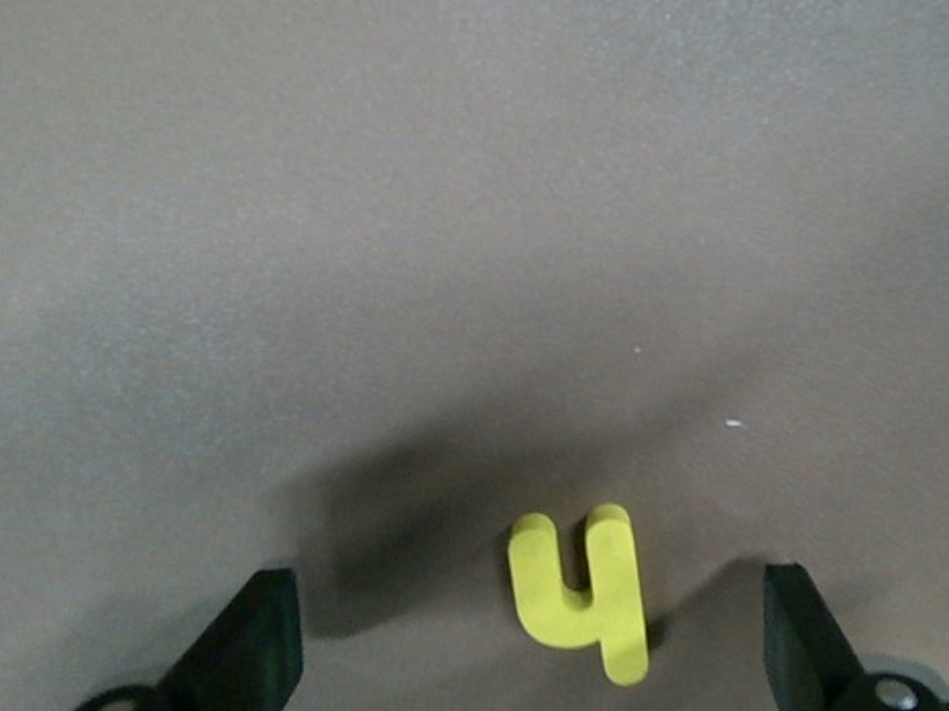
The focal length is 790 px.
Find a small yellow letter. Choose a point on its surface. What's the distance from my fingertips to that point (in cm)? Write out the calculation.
Where the fingertips would meet: at (533, 577), depth ≈ 16.4 cm
Small yellow letter: at (601, 614), depth ≈ 15.0 cm
Forward = object depth - fingertip depth = 15.0 - 16.4 = -1.4 cm
Right of the fingertips ≈ 1.4 cm
Down from the fingertips ≈ 0.2 cm
Distance = sqrt(forward^2 + right^2 + down^2) = sqrt((-1.4)^2 + 1.4^2 + 0.2^2) = 2.0 cm
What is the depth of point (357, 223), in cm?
14.5
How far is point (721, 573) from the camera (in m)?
0.157
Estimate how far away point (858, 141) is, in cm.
14.4
